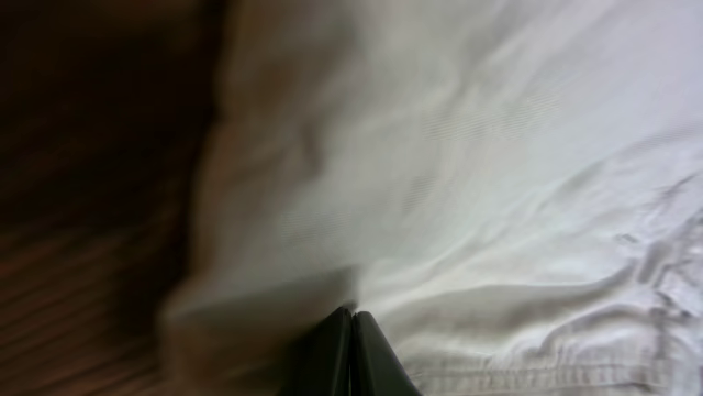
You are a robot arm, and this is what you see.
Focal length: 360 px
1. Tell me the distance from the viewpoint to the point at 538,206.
133 millimetres from the camera.
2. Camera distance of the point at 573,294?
154 millimetres.
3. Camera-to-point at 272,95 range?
That's 90 millimetres.
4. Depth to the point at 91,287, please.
Depth: 90 millimetres.
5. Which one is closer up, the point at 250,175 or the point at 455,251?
I'd say the point at 250,175.
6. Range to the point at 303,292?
It's roughly 110 millimetres from the lens.
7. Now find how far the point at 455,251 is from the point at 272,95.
Estimated: 80 millimetres.
